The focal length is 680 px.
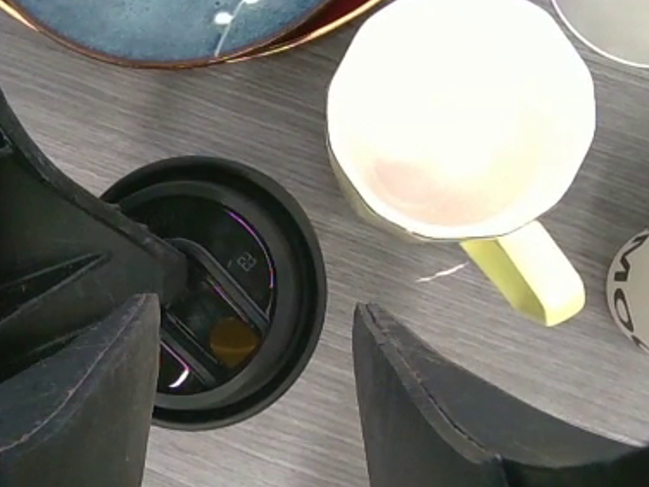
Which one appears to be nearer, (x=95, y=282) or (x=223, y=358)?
(x=95, y=282)

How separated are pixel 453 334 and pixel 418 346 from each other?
0.715 feet

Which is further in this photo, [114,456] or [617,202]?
[617,202]

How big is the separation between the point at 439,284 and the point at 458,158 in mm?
120

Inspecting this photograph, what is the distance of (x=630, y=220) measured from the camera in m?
0.328

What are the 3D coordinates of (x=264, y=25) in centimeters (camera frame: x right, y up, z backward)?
(-2.7, 9.8, -30.1)

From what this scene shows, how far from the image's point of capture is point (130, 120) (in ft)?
1.090

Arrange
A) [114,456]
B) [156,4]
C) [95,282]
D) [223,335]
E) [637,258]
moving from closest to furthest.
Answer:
1. [114,456]
2. [95,282]
3. [223,335]
4. [637,258]
5. [156,4]

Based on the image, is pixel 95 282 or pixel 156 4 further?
pixel 156 4

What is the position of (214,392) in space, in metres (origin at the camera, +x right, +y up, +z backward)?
(-0.035, -0.047, -0.211)

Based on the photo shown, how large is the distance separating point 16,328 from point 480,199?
0.462ft

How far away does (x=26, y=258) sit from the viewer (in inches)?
6.09

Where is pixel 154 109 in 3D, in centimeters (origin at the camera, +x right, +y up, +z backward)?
(-8.5, 6.7, -33.2)

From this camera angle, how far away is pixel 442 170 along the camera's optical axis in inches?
8.54

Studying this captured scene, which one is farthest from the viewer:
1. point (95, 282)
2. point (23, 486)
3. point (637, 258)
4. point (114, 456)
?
point (637, 258)

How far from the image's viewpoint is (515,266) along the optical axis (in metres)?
0.231

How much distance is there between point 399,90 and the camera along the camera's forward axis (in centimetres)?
21.8

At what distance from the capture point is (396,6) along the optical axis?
21.8 centimetres

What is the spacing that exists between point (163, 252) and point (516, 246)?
11.5 centimetres

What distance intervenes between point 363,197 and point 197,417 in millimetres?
89

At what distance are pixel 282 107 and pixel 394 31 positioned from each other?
0.122 metres

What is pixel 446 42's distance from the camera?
0.718ft

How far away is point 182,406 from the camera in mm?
213
